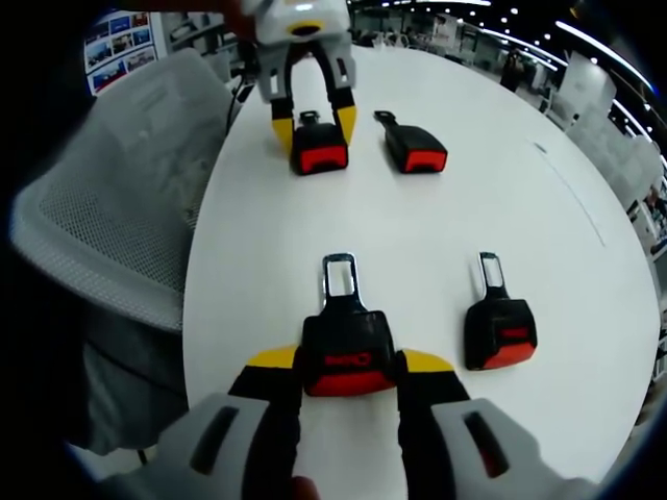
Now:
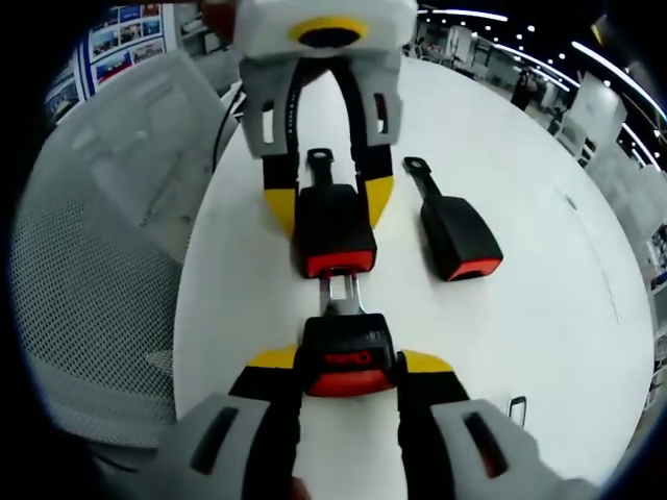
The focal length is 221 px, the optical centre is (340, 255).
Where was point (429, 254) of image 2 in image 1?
[391, 160]
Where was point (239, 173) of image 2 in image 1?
[248, 132]
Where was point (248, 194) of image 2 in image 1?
[256, 142]
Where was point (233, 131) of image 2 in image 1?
[241, 107]
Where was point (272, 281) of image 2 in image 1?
[276, 182]
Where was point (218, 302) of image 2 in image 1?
[235, 200]
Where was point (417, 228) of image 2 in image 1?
[382, 148]
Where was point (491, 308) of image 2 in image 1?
[448, 194]
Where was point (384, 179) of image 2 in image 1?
[349, 108]
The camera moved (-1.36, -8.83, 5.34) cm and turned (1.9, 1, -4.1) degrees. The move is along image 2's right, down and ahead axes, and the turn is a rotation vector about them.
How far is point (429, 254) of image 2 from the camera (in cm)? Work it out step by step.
Match in image 1: (391, 160)
Lens distortion: too large to triangulate
Estimated depth: about 16.7 cm
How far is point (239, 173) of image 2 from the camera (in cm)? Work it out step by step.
Match in image 1: (248, 132)
Lens distortion: too large to triangulate
Estimated depth: about 21.6 cm
